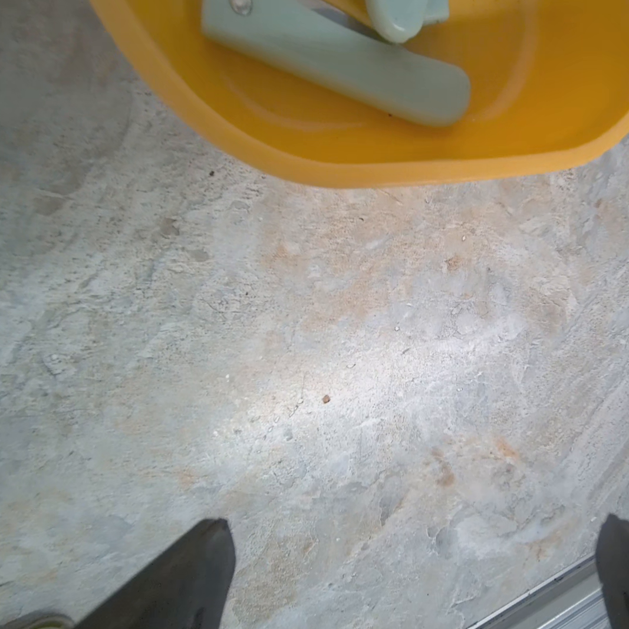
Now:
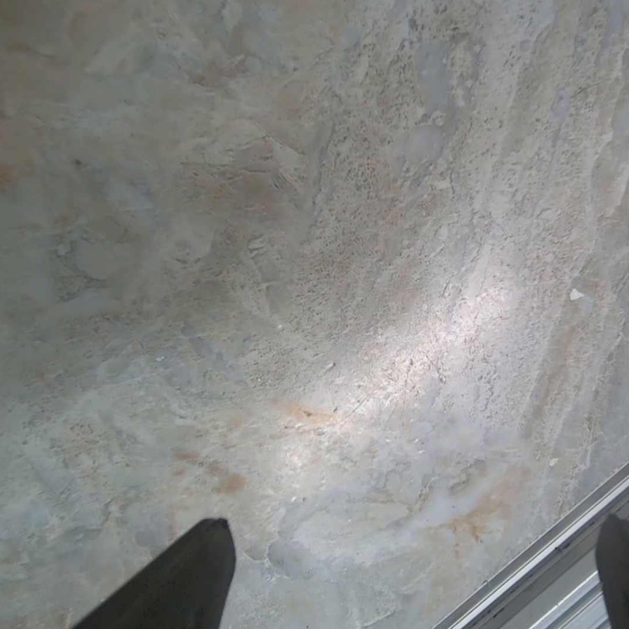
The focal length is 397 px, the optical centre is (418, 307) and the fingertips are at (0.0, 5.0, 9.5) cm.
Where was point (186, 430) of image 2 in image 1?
[446, 437]
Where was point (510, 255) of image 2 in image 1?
out of view
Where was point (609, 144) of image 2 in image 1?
out of view
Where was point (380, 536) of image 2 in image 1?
[495, 540]
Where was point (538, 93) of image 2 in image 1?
out of view
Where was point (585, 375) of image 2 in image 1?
out of view
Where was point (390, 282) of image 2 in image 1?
[577, 385]
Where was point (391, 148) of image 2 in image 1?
[613, 315]
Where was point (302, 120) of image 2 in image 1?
[587, 286]
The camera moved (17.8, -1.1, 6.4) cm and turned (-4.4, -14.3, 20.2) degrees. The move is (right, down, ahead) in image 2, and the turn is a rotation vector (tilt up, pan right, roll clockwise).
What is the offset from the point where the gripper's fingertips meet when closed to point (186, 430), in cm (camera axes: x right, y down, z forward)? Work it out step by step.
Same point in image 1: (446, 437)
Lens distortion: small
Without the rotation = (446, 437) rotated by (4.4, 14.3, -20.2) degrees = (587, 376)
Parallax in x = 587 − 186 = 401 px
Pixels from centre = 587 − 418 = 169 px
Depth = (focal length × move right − pixels from centre × move ahead) / parallax = (397 × 17.8 − 169 × 6.4) / 401 = (7066.6 − 1081.6) / 401 = 5985 / 401 = 14.9 cm
Right of the camera ≈ -8.7 cm
Down from the camera ≈ 4.3 cm
From the fingertips = (right, down, depth) − fingertips = (-8.7, 4.3, 14.9) − (0.0, 5.0, 9.5) = (-8.7, -0.7, 5.4) cm
If I closed now, would that point be between the fingertips? no
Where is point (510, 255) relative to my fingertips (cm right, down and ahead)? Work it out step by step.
Same point in image 1: out of view, so can't triangulate
Depth ≈ 16.7 cm
Right of the camera ≈ 3.9 cm
Down from the camera ≈ -2.0 cm
From the fingertips = (right, down, depth) − fingertips = (3.9, -2.0, 16.7) − (0.0, 5.0, 9.5) = (3.9, -7.0, 7.2) cm
If I closed now, would that point be between the fingertips? no
